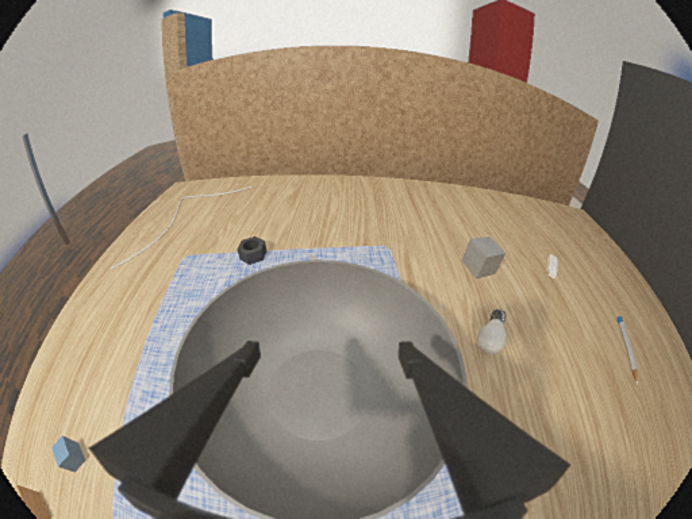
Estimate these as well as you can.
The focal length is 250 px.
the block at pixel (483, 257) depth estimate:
27 cm
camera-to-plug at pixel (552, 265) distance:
29 cm
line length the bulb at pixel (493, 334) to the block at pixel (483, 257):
11 cm
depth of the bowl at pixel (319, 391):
18 cm
